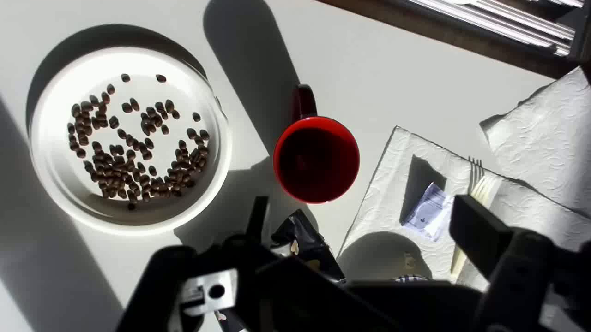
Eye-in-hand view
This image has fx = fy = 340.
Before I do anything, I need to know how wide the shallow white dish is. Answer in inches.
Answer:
8.8 inches
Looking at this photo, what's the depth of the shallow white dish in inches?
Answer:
15.4 inches
